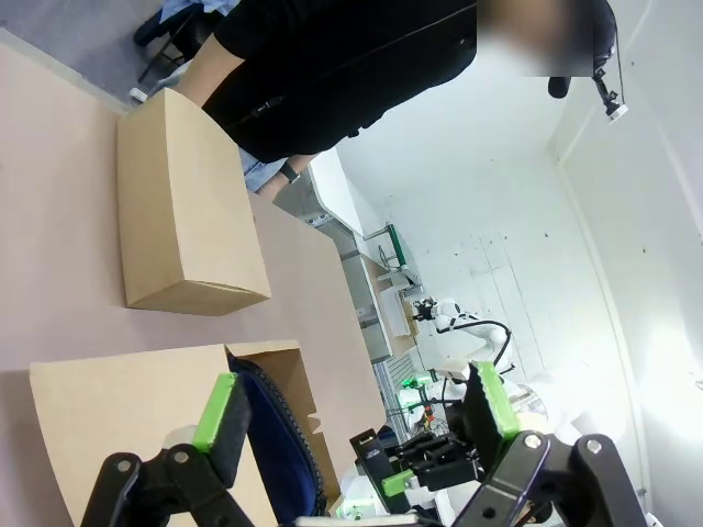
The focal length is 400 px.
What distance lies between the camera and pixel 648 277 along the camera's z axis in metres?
2.289

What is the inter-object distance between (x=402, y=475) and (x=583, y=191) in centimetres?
327.9

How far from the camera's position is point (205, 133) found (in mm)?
466

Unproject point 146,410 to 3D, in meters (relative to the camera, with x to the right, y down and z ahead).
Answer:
(-0.159, 0.110, 0.269)

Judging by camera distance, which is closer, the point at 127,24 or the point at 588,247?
the point at 127,24

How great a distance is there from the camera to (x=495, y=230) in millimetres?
3276

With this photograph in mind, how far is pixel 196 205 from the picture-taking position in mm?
398

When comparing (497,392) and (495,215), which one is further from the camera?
(495,215)

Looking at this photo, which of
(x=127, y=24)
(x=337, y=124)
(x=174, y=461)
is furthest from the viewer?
(x=127, y=24)

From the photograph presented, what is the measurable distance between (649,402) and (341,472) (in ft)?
10.016

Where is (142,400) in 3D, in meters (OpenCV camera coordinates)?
(-0.163, 0.102, 0.270)

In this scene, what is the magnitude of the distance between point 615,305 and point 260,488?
11.065ft

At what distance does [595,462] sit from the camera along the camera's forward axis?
0.074 meters

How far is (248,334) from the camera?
0.585 m

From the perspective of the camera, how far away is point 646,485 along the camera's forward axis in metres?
2.439

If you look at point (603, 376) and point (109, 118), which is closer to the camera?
point (109, 118)

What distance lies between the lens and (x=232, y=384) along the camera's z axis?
0.121 meters

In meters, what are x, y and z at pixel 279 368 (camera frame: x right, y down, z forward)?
(-0.100, 0.139, 0.540)

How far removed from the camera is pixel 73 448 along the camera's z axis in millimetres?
202

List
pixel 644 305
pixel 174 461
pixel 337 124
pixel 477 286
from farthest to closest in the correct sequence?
pixel 477 286 > pixel 644 305 > pixel 337 124 > pixel 174 461

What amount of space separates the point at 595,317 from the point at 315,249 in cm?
287.7

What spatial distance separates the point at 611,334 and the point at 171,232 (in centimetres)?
347.1

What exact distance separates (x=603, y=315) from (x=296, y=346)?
10.622ft
